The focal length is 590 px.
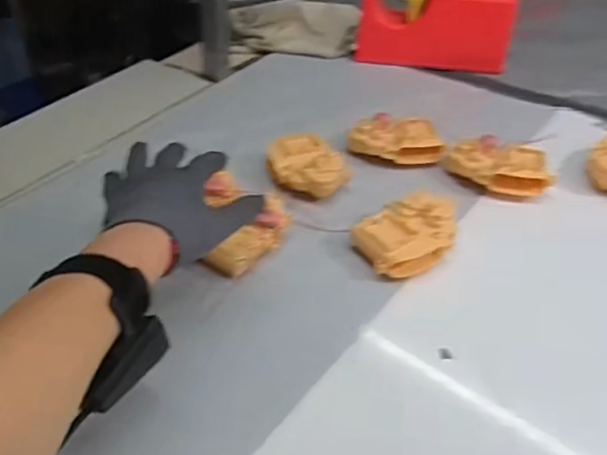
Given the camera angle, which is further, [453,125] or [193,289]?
[453,125]

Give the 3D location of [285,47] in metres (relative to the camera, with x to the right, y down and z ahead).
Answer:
(-0.031, -0.285, 0.923)

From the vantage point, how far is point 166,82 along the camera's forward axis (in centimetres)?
80.4

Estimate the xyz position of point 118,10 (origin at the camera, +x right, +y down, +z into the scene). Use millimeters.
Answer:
(-623, -735, 1887)

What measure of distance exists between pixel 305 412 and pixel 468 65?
0.60 m

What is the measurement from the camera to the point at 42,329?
0.26m

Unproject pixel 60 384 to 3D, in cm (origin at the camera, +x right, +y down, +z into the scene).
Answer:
(-11.4, 7.4, 26.5)

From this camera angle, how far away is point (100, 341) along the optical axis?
30.4cm

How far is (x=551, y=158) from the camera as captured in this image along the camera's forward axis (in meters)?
0.70

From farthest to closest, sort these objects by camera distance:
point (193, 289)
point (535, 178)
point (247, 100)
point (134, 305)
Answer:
1. point (247, 100)
2. point (535, 178)
3. point (193, 289)
4. point (134, 305)

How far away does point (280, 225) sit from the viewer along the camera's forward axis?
0.55 m

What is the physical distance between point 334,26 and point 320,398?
2.123 ft

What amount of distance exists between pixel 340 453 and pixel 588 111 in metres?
0.57

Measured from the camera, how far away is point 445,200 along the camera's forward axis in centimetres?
57.1

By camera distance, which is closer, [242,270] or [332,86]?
[242,270]

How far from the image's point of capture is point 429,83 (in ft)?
2.75

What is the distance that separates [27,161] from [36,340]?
476 mm

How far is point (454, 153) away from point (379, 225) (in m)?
0.16

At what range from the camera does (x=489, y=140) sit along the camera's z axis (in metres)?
0.65

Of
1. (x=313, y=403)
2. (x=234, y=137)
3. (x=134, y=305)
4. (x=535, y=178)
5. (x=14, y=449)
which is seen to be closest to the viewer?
(x=14, y=449)

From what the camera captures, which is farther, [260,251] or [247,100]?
[247,100]

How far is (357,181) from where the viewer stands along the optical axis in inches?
25.50

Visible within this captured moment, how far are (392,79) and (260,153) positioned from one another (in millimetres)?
268
